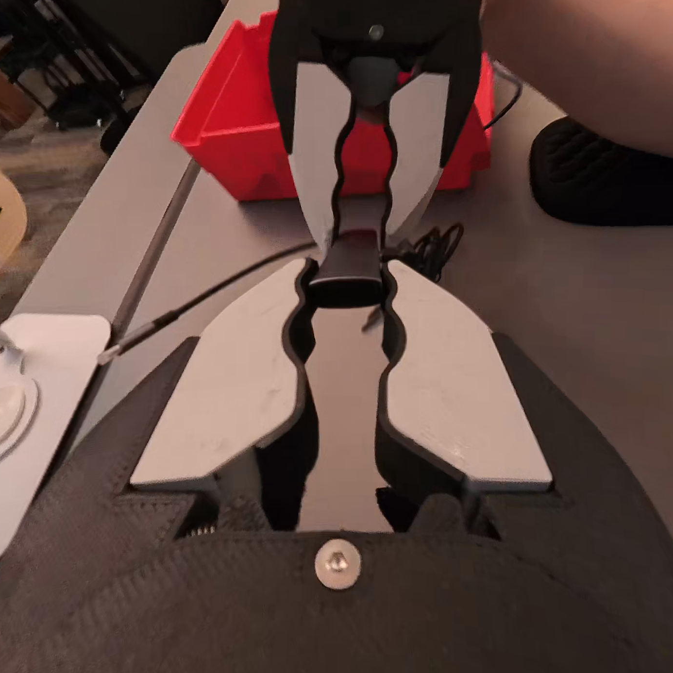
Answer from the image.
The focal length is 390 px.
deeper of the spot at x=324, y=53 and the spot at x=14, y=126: the spot at x=14, y=126
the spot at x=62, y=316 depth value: 44.5 cm
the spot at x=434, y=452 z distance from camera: 7.0 cm
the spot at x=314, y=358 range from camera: 33.9 cm
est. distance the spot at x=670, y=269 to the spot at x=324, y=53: 29.4 cm
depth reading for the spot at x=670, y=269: 28.2 cm
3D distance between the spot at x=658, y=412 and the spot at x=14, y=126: 332.9 cm
